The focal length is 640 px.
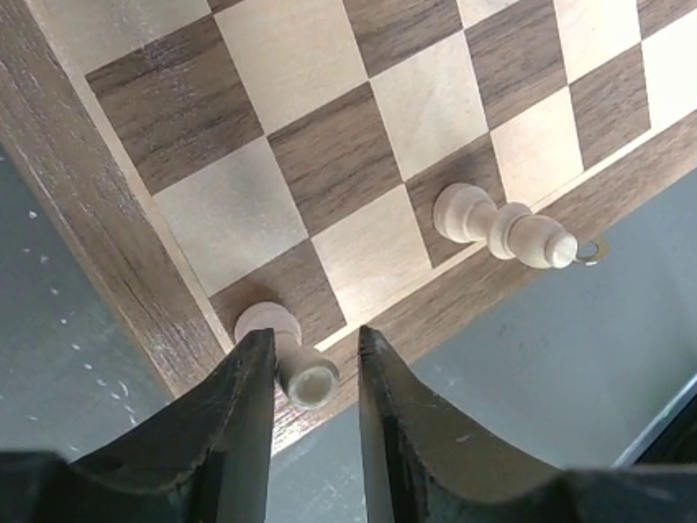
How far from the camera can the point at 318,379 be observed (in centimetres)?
14.8

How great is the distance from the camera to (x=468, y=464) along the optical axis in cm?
7.4

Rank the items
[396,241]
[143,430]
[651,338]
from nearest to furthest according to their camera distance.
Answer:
[143,430]
[396,241]
[651,338]

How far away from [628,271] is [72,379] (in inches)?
8.69

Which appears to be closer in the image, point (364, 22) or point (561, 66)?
point (364, 22)

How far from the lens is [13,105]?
0.408ft

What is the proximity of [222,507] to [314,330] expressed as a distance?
0.368ft

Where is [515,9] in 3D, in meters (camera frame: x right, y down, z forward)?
(0.045, -0.068, 0.176)

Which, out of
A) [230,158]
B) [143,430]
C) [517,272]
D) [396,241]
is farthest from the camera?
[517,272]

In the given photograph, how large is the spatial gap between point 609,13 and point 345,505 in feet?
0.618

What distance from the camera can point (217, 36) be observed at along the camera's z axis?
140mm

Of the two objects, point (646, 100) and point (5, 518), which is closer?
point (5, 518)

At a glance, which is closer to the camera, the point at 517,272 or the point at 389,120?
the point at 389,120

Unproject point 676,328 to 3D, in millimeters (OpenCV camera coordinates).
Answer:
(152, 31, 304)

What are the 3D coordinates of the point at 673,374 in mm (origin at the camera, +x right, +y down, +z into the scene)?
(156, 55, 316)

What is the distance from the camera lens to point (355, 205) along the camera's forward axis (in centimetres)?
17.1

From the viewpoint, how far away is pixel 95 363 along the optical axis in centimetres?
17.6

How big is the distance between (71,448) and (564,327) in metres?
0.191

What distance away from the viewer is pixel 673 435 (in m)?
0.324

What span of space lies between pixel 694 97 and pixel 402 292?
0.408 ft

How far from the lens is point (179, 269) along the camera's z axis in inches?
6.03

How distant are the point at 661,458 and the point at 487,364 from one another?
13.3 centimetres

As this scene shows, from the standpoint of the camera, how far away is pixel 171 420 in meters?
0.090
